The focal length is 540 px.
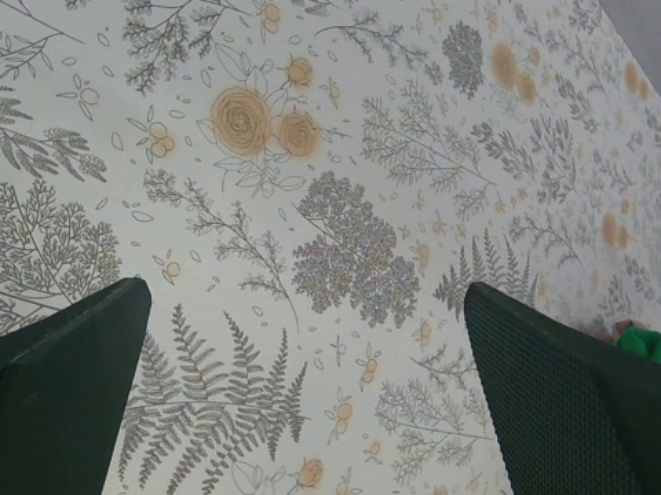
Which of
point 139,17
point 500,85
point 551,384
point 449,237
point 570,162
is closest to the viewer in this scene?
point 551,384

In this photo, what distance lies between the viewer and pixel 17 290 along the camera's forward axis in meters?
0.230

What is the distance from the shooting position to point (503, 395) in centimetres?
12.4

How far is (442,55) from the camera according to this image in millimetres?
425

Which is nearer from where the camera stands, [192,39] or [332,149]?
[192,39]

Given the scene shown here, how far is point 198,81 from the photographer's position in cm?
28.6

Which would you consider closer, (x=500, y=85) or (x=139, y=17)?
(x=139, y=17)

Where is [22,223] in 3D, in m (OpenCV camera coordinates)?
(-0.136, -0.011, 0.231)

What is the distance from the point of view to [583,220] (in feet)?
1.925

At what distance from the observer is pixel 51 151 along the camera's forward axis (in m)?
0.238

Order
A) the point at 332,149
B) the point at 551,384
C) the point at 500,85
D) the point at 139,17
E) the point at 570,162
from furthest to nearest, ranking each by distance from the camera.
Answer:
the point at 570,162
the point at 500,85
the point at 332,149
the point at 139,17
the point at 551,384

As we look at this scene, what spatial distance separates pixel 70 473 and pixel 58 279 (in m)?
0.158

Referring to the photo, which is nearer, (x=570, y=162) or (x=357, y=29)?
(x=357, y=29)

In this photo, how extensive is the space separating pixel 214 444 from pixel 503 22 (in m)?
0.423

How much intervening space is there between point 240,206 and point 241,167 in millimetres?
23

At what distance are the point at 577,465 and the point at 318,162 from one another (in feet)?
0.891

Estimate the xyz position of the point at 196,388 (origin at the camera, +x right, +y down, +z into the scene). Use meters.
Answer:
(-0.072, 0.075, 0.288)

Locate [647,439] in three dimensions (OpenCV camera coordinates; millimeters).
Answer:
(41, 25, 72)

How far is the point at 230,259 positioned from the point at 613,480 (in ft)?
0.797

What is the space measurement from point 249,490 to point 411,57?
313 mm

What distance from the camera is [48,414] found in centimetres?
9.5

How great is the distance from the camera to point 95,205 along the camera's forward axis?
0.825ft

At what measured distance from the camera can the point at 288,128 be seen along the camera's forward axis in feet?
1.070
